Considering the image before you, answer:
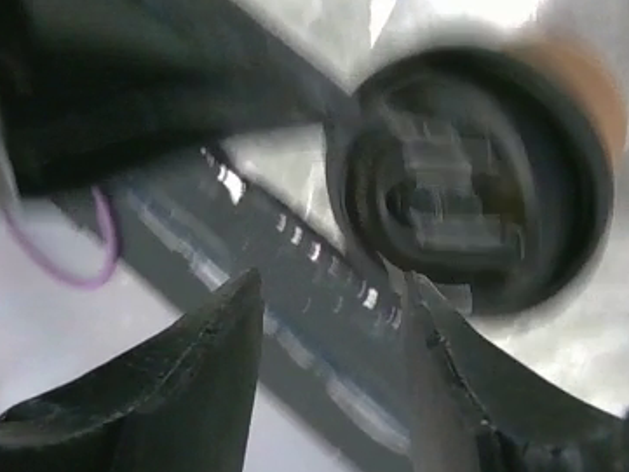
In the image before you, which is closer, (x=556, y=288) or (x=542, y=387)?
(x=542, y=387)

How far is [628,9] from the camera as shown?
0.234 meters

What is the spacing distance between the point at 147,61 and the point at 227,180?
0.256 meters

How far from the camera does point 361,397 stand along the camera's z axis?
385 millimetres

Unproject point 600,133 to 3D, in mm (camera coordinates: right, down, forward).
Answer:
(74, -27, 173)

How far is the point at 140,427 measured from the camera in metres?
0.071

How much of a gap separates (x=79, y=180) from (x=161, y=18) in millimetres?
46

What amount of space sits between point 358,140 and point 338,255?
0.173 m

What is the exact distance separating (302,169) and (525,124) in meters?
0.192

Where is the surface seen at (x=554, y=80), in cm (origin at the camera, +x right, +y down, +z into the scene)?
(6.3, -4.1, 17.4)

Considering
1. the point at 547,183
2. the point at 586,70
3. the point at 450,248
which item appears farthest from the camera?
the point at 586,70

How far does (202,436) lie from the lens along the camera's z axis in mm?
97

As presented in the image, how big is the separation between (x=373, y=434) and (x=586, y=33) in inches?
9.64

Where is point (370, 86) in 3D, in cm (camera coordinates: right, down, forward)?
(1.6, -4.3, 19.3)

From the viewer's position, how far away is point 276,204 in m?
0.372

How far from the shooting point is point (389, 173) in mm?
192

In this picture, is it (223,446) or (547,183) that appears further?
(547,183)

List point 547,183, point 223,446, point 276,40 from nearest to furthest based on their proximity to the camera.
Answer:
point 223,446, point 276,40, point 547,183

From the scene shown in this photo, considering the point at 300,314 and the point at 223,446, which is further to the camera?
the point at 300,314

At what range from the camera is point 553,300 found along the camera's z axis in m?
0.185

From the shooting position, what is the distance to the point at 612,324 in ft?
0.935

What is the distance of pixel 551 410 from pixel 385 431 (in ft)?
1.051

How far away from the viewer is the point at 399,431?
14.87 inches
